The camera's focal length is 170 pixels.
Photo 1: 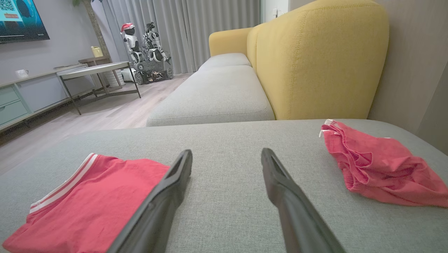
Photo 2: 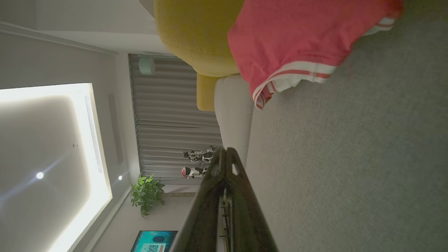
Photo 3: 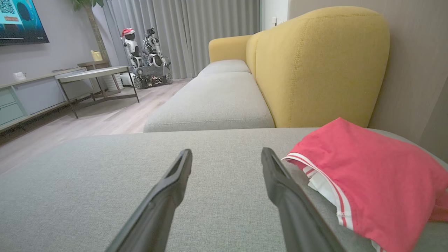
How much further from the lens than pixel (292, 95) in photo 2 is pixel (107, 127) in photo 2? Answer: Pixel (107, 127) in photo 2 sits 317 centimetres further back.
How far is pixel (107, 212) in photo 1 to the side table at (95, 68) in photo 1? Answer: I'd say 239 centimetres.
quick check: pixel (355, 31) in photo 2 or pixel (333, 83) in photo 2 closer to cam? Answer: It's pixel (355, 31) in photo 2.
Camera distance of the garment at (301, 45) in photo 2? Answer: 15 centimetres.
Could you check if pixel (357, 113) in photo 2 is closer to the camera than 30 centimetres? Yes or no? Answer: yes
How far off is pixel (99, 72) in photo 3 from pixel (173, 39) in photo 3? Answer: I'd say 205 centimetres.
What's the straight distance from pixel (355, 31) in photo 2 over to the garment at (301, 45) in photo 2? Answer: About 5 centimetres.
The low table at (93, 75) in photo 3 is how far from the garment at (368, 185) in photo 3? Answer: Approximately 245 centimetres.
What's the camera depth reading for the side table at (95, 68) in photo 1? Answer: The side table at (95, 68) in photo 1 sits about 198 centimetres away.
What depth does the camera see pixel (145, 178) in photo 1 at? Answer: Looks like 28 centimetres.
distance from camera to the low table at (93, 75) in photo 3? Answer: Maybe 193 centimetres.
